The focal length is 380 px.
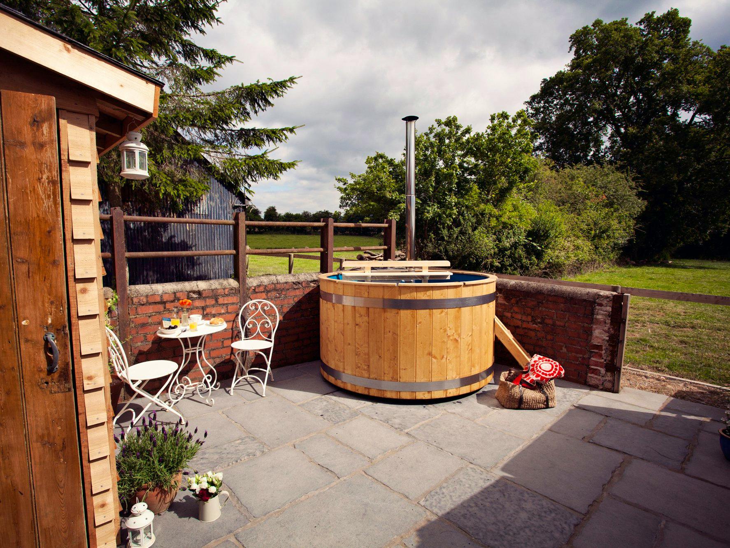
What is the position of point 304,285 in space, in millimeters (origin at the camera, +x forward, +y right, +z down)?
(5277, -837, 165)

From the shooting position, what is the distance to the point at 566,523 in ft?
7.50

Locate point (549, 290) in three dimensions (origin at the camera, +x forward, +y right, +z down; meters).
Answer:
(4.74, 2.28, 0.21)

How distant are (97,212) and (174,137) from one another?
26.0 feet

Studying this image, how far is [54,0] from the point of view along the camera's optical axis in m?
6.64

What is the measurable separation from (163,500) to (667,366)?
6.09 metres

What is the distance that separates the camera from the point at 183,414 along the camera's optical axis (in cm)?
368

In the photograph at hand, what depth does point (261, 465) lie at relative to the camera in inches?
112

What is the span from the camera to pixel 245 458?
2.93 meters

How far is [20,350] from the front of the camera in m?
1.68

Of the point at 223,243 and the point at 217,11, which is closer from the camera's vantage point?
the point at 217,11

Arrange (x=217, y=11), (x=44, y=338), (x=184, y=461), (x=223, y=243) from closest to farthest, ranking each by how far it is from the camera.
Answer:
(x=44, y=338), (x=184, y=461), (x=217, y=11), (x=223, y=243)

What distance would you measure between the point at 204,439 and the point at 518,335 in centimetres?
387

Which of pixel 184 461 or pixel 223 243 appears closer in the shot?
pixel 184 461

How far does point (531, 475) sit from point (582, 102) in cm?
2861

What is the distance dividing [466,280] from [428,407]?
8.18 feet

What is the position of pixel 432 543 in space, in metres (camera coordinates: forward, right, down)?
(2.11, 0.37, 1.48)

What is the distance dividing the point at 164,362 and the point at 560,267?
1296 cm

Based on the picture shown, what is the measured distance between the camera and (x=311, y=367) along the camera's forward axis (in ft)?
16.8

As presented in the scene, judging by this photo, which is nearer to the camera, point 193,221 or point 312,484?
point 312,484

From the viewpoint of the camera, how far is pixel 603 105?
79.8 ft

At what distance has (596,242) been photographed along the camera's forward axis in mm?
16641

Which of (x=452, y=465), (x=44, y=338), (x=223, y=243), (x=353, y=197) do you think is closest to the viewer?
(x=44, y=338)
